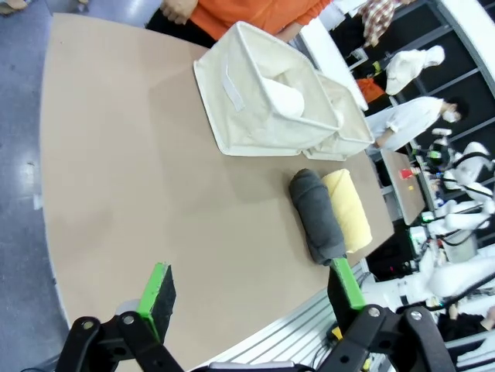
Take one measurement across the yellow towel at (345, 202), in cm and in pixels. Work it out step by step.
True size ≈ 21.2 cm
Endpoints: (335, 171), (361, 248)
Apparent size = √((361 − 335)² + (248 − 171)²) = 81 px
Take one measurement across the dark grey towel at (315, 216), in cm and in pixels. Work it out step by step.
True size ≈ 6.8 cm
Endpoints: (302, 222), (331, 211)
Apparent size = √((331 − 302)² + (222 − 211)²) = 31 px
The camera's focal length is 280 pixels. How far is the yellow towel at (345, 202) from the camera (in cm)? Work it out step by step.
Distance = focal length × true size / apparent size = 280 × 21.2 / 81 = 73.3 cm
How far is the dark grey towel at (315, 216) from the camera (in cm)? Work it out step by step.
Distance = focal length × true size / apparent size = 280 × 6.8 / 31 = 61.4 cm
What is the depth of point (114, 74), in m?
0.395
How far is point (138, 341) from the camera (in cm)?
8.1
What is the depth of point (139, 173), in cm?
37.5
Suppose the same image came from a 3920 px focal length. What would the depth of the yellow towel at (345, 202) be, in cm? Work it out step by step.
Distance = focal length × true size / apparent size = 3920 × 21.2 / 81 = 1026.0 cm
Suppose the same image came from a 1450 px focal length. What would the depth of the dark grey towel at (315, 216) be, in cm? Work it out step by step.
Distance = focal length × true size / apparent size = 1450 × 6.8 / 31 = 318.1 cm
